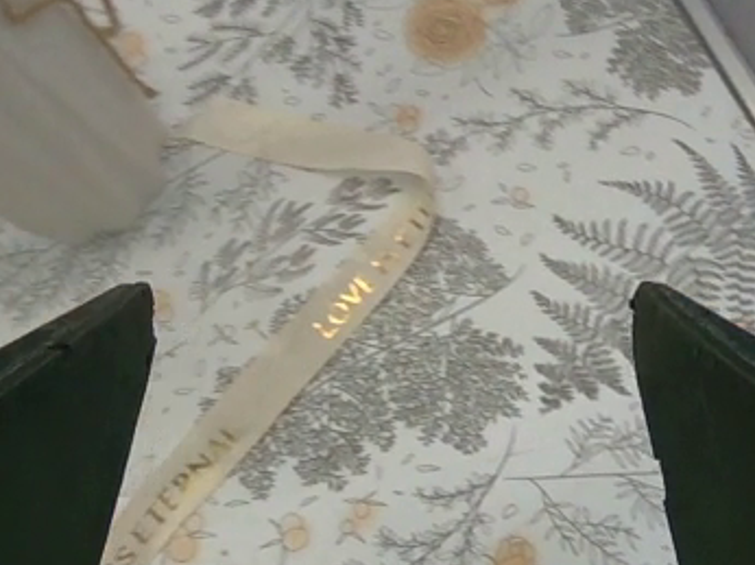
The along-axis distance from the fingertips to the white vase near 20,112 works out to 11.1 cm.
The left/right displacement of the white vase near 20,112 relative to the tool tip is 11.8 cm left.
For alignment with the beige ribbon near 341,304, the direction of travel is left.
The depth of the beige ribbon near 341,304 is 38.9 cm.
